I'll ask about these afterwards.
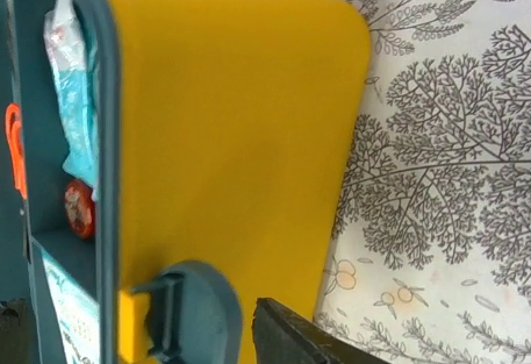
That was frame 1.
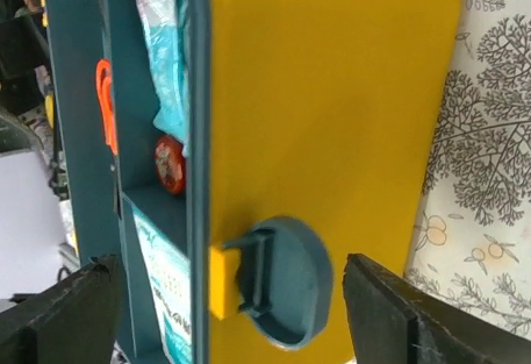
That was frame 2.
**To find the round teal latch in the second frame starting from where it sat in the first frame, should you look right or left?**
Right

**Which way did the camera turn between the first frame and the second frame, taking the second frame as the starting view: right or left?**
Right

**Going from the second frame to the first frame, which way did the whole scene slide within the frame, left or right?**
Left

